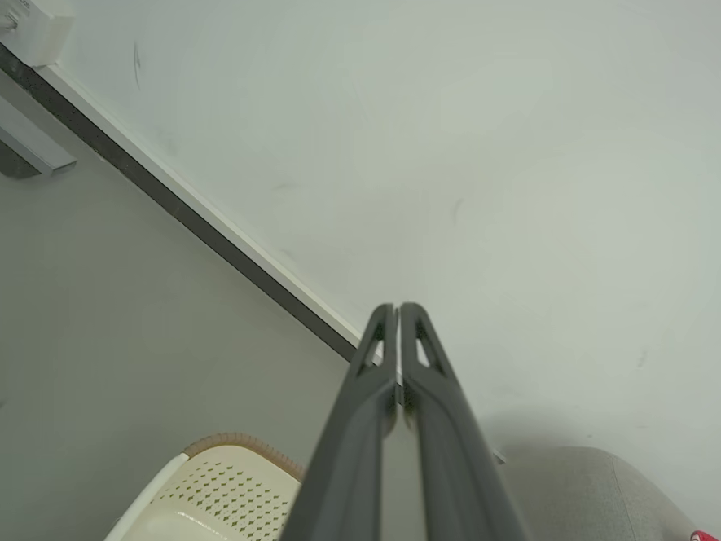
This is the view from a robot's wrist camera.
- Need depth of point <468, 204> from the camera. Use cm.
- 58.4 cm
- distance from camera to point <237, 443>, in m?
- 0.395 m
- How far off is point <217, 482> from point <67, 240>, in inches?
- 15.1 in
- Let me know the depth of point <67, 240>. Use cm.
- 55.4 cm
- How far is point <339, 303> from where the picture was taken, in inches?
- 28.7 in
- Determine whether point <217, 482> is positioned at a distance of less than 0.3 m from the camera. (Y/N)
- N
